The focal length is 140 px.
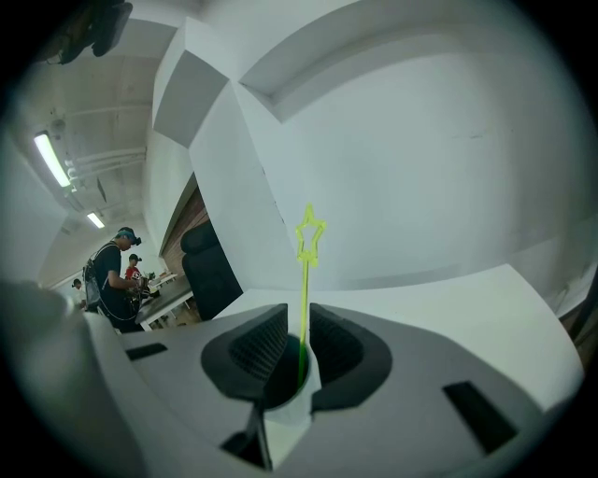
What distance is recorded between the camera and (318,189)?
0.472 meters

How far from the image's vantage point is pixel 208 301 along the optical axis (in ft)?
2.442

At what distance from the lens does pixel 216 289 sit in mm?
736

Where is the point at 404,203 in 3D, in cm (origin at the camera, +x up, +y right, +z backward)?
(9.6, 30.8, -35.2)

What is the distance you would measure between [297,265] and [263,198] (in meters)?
0.209

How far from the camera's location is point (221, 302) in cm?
73.0

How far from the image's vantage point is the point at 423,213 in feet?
1.086

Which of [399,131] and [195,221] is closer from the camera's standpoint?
[399,131]

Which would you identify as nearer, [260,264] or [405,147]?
[405,147]

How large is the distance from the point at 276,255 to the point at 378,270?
36.1 cm

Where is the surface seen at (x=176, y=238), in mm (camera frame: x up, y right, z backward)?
(-39, -1781, -1666)

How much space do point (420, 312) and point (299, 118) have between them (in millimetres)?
629

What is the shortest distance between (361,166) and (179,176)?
1091 mm

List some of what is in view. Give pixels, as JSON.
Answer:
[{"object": "star stick", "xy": [303, 280]}]

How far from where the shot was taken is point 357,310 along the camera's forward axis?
262 mm

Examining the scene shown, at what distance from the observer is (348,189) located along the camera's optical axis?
424mm

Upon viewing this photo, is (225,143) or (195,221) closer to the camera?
(225,143)

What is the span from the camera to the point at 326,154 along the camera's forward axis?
416mm
